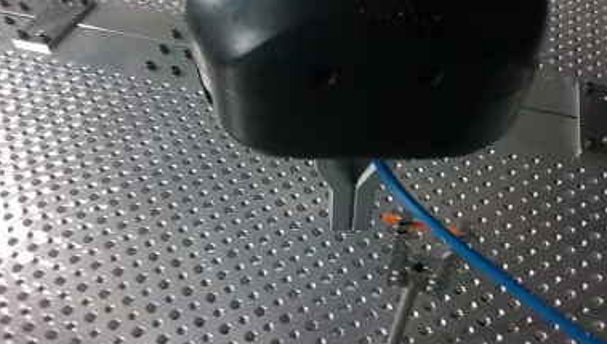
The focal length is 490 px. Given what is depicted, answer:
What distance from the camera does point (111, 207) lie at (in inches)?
16.83

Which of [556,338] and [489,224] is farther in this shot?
[489,224]

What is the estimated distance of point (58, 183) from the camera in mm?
448

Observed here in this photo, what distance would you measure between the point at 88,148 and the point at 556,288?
42.8 cm

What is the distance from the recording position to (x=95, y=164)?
460 millimetres

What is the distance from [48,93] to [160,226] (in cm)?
22.2

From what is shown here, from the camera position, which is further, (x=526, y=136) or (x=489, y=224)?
(x=526, y=136)

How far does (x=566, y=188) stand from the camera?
0.425 meters

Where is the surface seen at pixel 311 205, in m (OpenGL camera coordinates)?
(0.007, -0.029, -0.422)

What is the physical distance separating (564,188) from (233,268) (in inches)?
11.64

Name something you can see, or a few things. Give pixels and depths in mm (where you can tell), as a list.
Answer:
- blue cable [495, 272]
- orange-tabbed fork clip [418, 271]: 253 mm

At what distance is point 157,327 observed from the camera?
1.188 ft

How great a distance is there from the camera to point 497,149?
456 millimetres

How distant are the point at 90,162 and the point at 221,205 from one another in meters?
0.138

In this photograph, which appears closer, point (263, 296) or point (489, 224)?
point (263, 296)

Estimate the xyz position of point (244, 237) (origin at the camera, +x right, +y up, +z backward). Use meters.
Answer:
(-0.049, -0.055, -0.404)

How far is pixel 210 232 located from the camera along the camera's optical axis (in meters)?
0.408

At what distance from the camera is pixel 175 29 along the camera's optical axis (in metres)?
0.587
